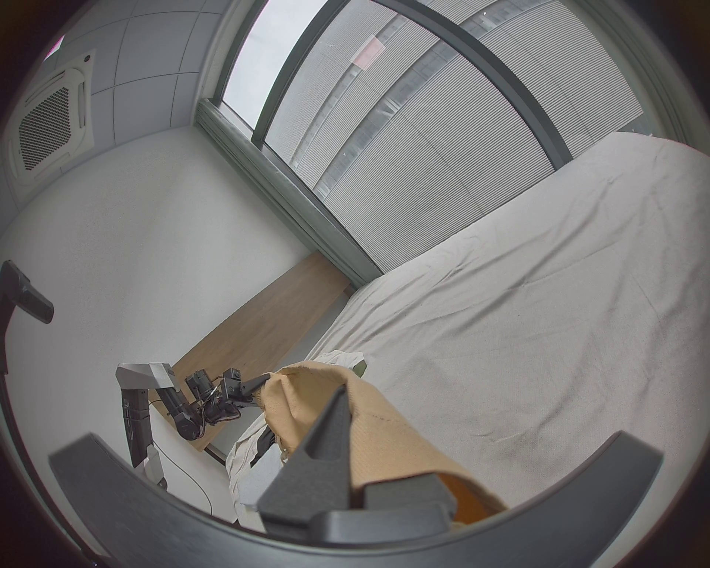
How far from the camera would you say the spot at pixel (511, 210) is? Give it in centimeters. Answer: 62.7 centimeters
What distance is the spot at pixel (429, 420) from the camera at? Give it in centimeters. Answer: 27.9 centimeters
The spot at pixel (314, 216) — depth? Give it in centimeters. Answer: 134.5 centimeters
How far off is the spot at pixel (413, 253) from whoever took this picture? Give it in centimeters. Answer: 129.5 centimeters
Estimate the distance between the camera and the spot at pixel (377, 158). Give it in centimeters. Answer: 106.4 centimeters
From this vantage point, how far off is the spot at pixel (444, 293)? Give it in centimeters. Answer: 57.5 centimeters
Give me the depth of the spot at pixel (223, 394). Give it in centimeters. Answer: 32.6 centimeters
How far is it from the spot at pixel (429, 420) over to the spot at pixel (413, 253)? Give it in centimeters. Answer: 114.9 centimeters
